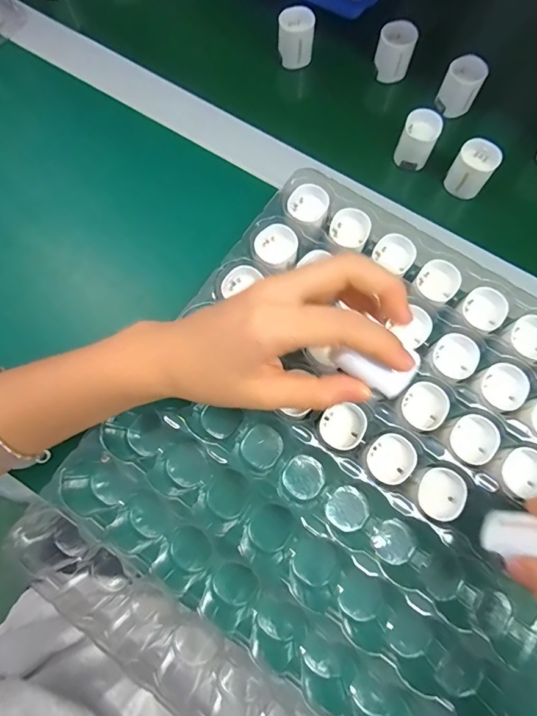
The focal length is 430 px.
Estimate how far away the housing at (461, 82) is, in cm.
36.8
